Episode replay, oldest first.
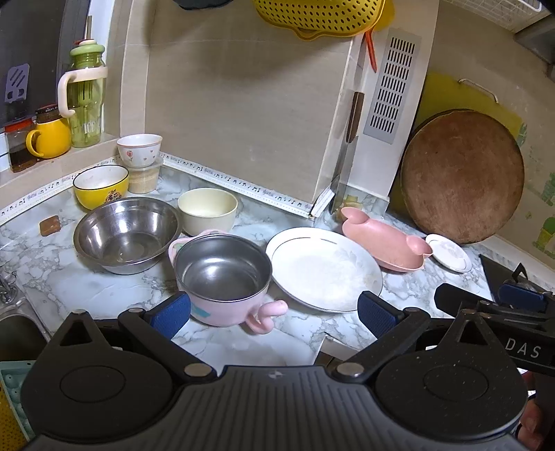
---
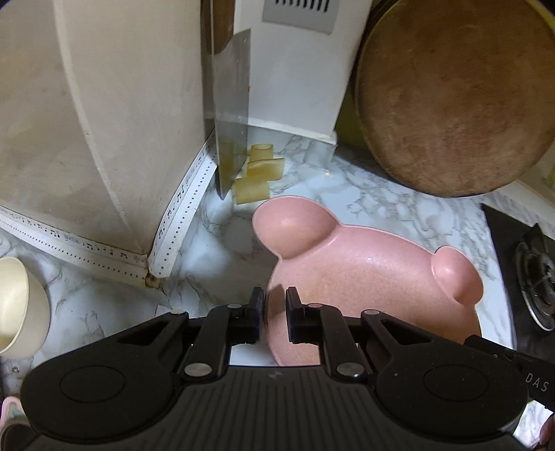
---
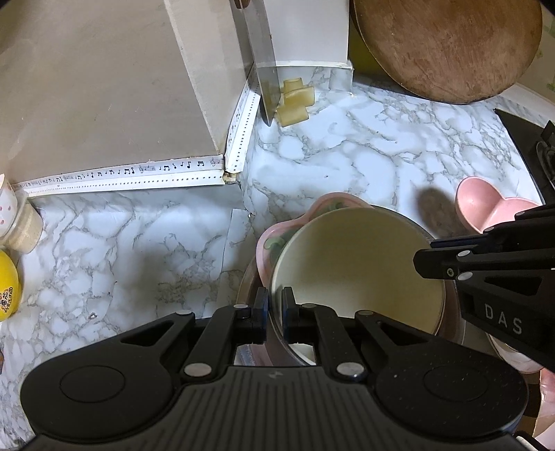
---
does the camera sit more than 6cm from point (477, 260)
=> Yes.
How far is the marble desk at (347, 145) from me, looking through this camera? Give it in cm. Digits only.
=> 33.3
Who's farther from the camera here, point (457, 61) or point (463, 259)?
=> point (457, 61)
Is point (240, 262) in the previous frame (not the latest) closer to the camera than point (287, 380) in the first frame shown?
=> No.
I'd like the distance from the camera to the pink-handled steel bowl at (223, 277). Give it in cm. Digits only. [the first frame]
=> 35.6
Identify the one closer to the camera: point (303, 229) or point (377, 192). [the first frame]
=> point (303, 229)
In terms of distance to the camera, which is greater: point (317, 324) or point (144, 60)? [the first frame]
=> point (144, 60)
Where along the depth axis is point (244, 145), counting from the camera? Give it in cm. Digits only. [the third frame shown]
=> 27.1
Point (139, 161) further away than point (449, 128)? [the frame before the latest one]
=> No.
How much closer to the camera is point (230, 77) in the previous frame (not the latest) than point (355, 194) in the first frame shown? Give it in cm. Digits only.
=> 45.4
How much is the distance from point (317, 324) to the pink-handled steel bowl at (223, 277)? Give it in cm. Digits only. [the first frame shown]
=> 15.0
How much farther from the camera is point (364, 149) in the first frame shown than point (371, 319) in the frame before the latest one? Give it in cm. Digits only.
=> 53.1
